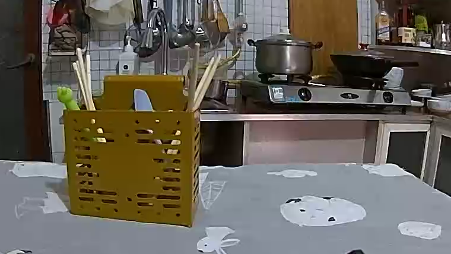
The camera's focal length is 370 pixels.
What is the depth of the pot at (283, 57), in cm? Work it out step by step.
Actual span ≈ 23.9 cm
Opposite edges: (255, 56), (313, 57)
Span in pixels = sqrt((313 - 255)^2 + (57 - 56)^2) = 58 px
Distance from the camera = focal length * actual span / span in pixels = 370 * 23.9 / 58 = 152.5 cm
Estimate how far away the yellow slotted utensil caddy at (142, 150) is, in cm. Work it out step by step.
Actual span ≈ 15.4 cm
Opposite edges: (66, 149), (199, 151)
Span in pixels = sqrt((199 - 66)^2 + (151 - 149)^2) = 133 px
Distance from the camera = focal length * actual span / span in pixels = 370 * 15.4 / 133 = 42.8 cm
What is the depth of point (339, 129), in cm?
134.4
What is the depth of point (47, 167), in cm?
58.0
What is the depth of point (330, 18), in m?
1.75
